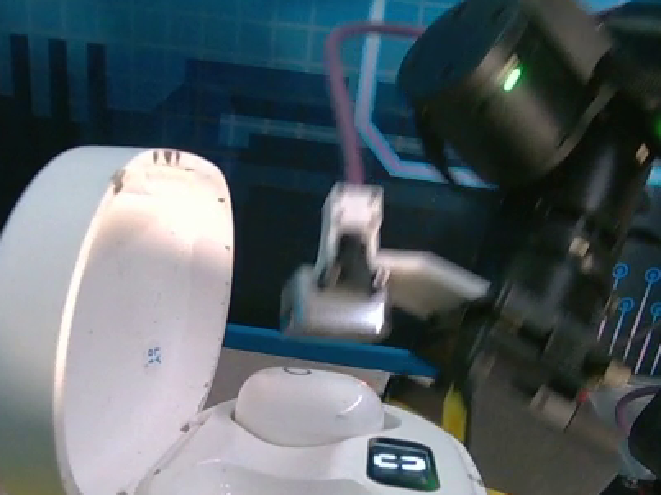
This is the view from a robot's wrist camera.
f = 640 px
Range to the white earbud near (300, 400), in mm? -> 83 millimetres.
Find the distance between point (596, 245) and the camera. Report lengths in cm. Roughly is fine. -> 27 centimetres.
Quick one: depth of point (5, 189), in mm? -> 742 millimetres.
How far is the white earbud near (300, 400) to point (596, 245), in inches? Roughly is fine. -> 9 inches.
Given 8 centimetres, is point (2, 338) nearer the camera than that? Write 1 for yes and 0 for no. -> 1
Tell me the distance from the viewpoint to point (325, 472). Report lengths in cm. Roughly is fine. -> 7 centimetres.
